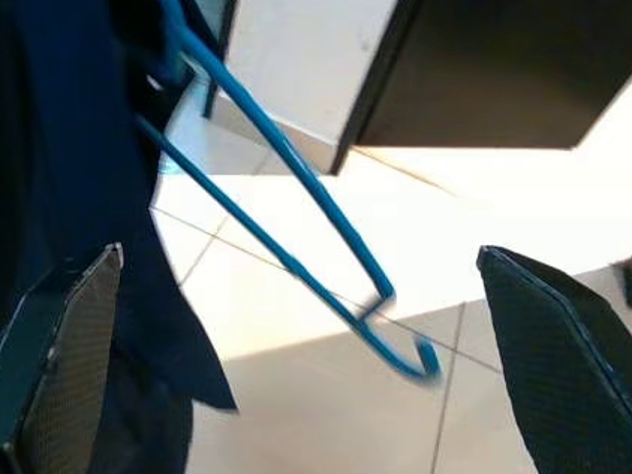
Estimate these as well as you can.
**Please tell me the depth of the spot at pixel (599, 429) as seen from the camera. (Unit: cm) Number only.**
8.0

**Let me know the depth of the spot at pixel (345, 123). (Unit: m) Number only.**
1.349

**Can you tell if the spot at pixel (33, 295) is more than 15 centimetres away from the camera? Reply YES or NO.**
NO.

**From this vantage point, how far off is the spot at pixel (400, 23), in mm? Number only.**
1171

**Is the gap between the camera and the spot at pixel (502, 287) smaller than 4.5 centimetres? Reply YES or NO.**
NO.

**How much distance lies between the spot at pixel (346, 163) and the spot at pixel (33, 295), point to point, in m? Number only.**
1.362

